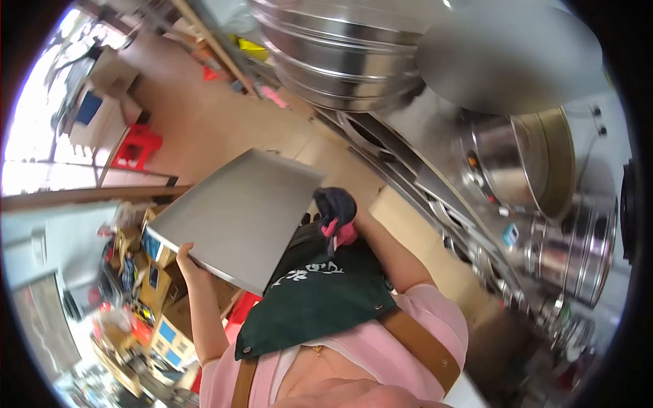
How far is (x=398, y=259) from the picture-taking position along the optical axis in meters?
0.406

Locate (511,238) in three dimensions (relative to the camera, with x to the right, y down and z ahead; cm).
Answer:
(79.0, 11.2, 57.6)

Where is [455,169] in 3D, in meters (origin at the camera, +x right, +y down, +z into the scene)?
(0.494, -0.152, 0.627)

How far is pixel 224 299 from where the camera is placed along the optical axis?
102.9 centimetres

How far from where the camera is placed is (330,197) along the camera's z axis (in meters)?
0.395

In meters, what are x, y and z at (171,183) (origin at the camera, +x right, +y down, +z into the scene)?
(-1.096, -0.212, 1.256)

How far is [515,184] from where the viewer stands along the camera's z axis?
0.407 metres

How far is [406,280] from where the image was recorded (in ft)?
1.323

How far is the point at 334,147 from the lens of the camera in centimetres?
128.5

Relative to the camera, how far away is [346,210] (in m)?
0.392

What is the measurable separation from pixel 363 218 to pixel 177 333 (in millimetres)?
900

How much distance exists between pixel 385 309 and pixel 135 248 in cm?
116.8

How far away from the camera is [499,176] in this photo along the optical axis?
1.409 ft

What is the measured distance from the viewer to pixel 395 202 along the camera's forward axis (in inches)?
56.50
